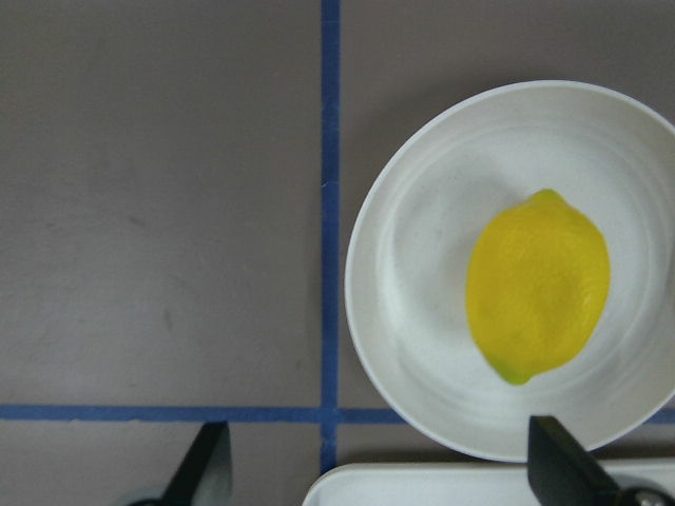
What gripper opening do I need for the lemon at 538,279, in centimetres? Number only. 7.0
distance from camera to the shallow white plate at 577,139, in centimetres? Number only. 25.6
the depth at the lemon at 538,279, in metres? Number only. 0.215
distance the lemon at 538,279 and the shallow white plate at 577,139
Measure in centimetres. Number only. 9.0
